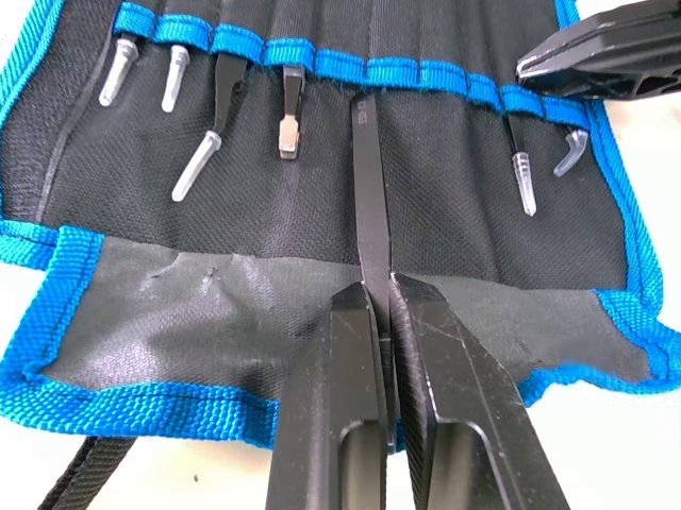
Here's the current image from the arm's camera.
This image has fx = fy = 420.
Say how much deeper the surface at column 673, row 388 sits than the surface at column 260, row 326. I need it in cm. Reply in plain English.
Around 2.3 centimetres deeper.
Is the slim black pointed metal tweezer at pixel column 367, row 191 less than 5 centimetres from the camera? Return a boolean.
False
Of the surface at column 82, row 349 and the surface at column 309, row 248, is the latter farther from the camera? Return a boolean.
True
